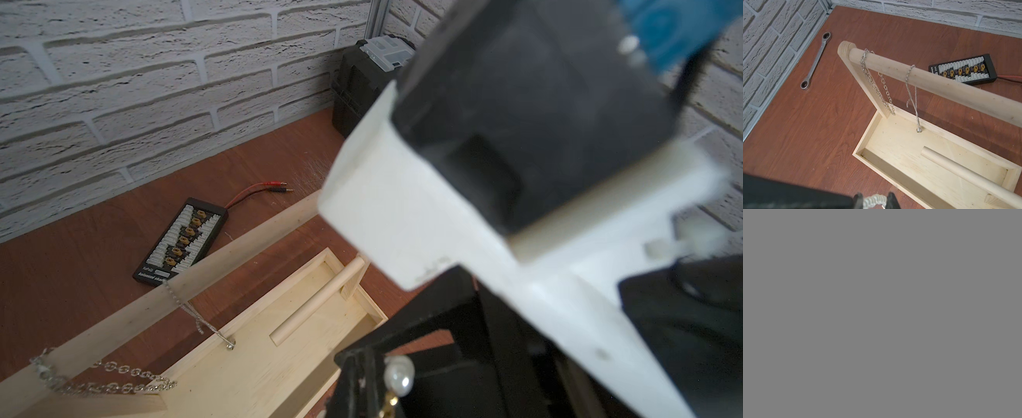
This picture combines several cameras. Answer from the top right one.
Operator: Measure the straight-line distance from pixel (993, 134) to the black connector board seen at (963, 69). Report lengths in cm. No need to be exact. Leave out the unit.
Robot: 16
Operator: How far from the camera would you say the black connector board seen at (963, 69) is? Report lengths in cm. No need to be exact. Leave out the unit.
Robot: 41
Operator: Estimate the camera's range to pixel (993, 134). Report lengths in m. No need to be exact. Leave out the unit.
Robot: 0.35
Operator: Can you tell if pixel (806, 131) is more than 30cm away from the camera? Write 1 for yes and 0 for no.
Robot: 1
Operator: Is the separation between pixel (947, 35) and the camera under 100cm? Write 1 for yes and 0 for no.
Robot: 1
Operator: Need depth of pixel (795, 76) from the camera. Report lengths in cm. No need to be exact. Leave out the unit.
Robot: 56
